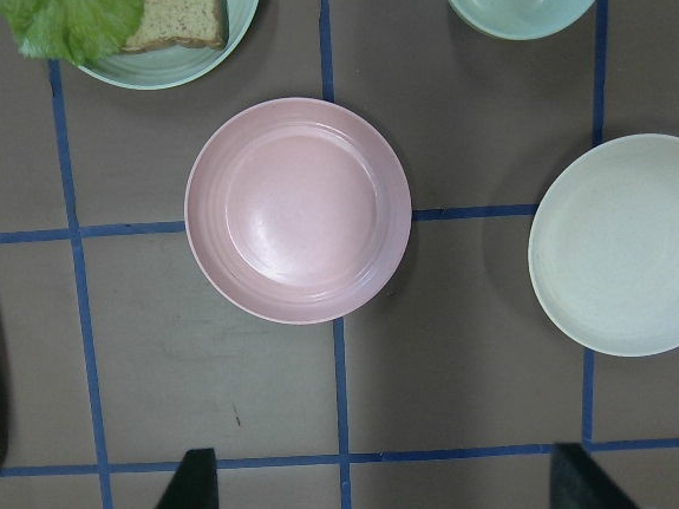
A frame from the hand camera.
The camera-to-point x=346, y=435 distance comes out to 54.4 cm.
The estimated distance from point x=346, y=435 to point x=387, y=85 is 33.8 cm.
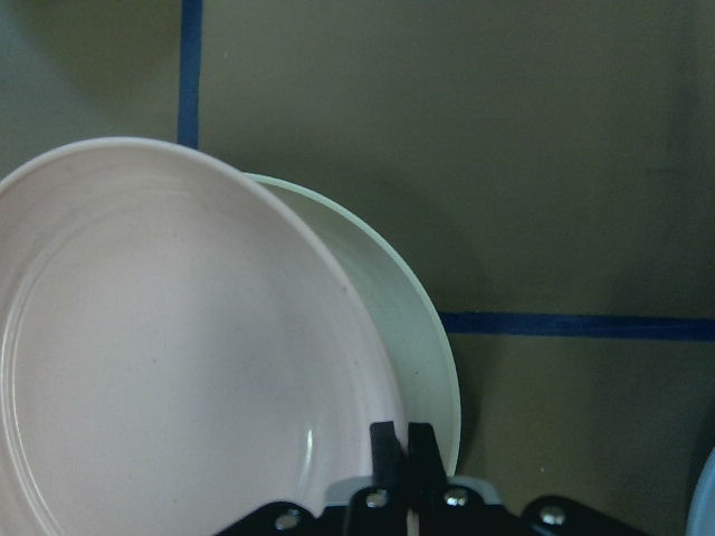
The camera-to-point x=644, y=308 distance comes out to 21.8 cm.
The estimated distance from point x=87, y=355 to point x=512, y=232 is 18.1 cm.
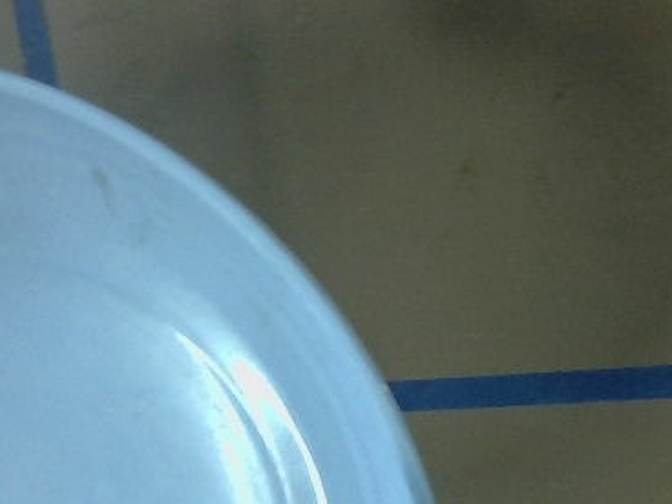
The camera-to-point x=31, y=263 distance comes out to 17.1 cm.
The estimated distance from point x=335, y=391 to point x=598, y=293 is 11.2 cm.
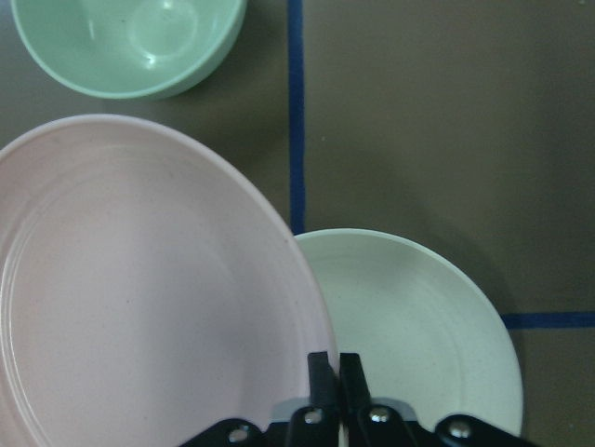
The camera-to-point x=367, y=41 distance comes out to 27.1 cm.
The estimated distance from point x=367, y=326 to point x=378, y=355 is 1.9 cm.
